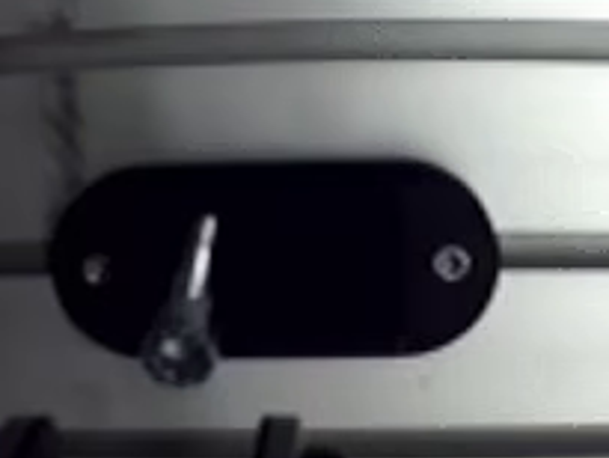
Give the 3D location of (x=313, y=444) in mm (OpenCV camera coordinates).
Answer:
(2, 55, 291)

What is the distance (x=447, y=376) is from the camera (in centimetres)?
27.6

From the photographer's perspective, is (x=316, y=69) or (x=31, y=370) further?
(x=31, y=370)

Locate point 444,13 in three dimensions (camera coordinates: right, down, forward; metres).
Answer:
(0.031, -0.049, 0.254)

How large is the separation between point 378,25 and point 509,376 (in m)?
0.09

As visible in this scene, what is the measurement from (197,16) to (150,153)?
3.4 centimetres

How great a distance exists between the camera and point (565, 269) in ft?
0.88

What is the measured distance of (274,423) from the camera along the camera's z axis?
16.9cm

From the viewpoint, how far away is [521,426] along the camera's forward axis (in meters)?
0.28

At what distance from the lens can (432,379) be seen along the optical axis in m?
0.28

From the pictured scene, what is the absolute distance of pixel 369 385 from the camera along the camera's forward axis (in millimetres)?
279

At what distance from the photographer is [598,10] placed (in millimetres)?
252

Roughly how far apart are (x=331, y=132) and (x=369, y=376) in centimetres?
6.1

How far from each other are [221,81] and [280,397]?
0.259 feet

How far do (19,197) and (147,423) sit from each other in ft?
0.21

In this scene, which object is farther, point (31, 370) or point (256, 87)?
point (31, 370)

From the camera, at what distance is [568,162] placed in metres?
0.26

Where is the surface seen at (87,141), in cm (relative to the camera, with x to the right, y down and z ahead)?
(-5.1, -2.1, 26.7)

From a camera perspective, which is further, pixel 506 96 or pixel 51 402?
pixel 51 402

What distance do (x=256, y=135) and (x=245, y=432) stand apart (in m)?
0.08

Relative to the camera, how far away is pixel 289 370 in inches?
10.98
